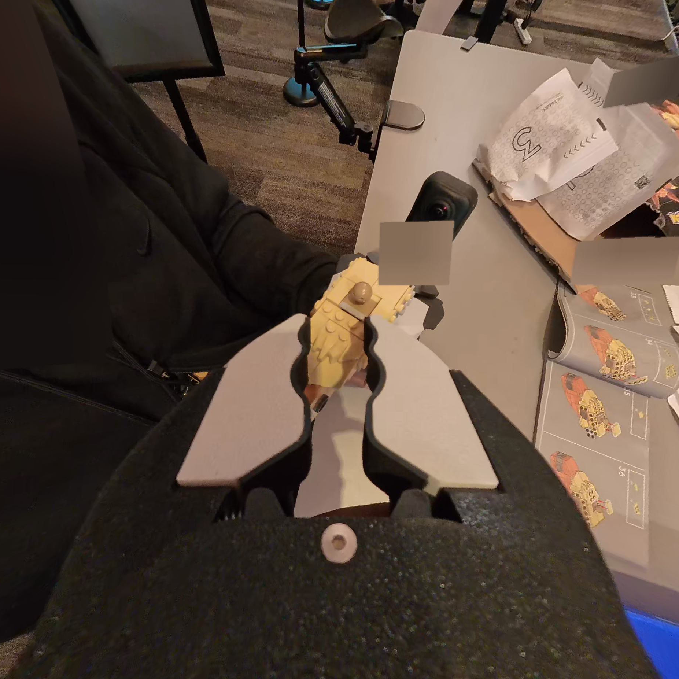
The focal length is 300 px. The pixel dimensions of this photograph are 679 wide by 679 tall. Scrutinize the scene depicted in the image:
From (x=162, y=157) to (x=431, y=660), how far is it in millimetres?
421

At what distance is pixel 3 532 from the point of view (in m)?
0.173

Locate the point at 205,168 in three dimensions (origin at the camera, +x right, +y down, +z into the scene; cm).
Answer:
(-17.4, -21.9, 37.7)

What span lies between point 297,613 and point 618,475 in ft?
1.435

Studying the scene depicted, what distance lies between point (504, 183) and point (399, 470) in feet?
1.674

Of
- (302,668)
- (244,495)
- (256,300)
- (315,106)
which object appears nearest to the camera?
(302,668)

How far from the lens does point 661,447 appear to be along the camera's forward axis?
1.127ft

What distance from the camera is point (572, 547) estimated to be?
54 mm

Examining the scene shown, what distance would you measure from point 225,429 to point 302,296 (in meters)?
0.297

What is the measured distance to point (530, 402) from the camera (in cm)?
35.3

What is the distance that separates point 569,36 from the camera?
6.804ft

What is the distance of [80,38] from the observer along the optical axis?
543 millimetres

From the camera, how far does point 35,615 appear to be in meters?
0.201

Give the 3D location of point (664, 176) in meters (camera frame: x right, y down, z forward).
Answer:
(0.353, -0.178, 0.326)

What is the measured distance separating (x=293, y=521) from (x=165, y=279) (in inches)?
11.22

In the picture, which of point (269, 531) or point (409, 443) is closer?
point (269, 531)

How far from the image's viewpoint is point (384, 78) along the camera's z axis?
1.822 metres

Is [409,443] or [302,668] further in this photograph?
[409,443]

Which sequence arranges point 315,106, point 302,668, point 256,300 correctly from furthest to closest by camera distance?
point 315,106 > point 256,300 > point 302,668

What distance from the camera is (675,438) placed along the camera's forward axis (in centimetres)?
34.9

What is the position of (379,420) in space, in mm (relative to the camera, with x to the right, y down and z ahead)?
(10, 21, 77)

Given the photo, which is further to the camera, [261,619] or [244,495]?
[244,495]

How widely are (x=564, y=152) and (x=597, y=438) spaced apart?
1.181ft
